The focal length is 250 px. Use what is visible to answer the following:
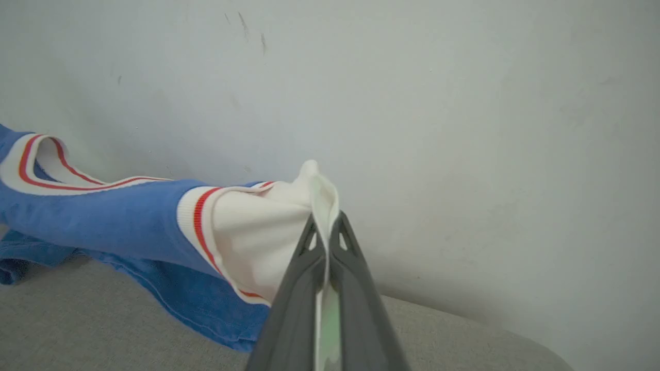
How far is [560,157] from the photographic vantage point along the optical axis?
23.3 cm

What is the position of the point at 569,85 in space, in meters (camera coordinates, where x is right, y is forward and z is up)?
(0.191, 0.192, 0.079)

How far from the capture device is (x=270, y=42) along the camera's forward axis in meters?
0.215

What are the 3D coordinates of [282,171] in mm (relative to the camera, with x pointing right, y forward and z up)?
(-56, 312, 16)

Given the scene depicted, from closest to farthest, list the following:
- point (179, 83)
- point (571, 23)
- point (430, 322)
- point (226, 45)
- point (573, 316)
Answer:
point (571, 23) < point (226, 45) < point (179, 83) < point (430, 322) < point (573, 316)

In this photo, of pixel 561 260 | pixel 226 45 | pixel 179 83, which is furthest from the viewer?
pixel 561 260

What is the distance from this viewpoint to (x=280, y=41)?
21.4 cm

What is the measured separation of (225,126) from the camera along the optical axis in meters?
0.283

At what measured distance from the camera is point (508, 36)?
0.180 metres

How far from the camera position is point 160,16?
8.56 inches

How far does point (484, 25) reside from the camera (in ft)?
0.586

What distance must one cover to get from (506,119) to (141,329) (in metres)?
0.372

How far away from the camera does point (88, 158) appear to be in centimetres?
37.1

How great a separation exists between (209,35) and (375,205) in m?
0.249

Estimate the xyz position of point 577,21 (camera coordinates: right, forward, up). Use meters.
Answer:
(0.173, 0.165, 0.114)

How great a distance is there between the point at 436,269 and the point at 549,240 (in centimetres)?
14.9

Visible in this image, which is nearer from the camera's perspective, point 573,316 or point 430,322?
point 430,322

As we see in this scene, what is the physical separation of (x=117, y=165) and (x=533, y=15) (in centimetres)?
50.5

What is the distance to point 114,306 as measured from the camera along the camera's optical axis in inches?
9.03

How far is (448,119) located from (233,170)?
255 mm

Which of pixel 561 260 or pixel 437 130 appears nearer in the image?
pixel 437 130

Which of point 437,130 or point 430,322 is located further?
point 430,322

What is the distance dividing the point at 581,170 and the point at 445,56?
0.598 feet
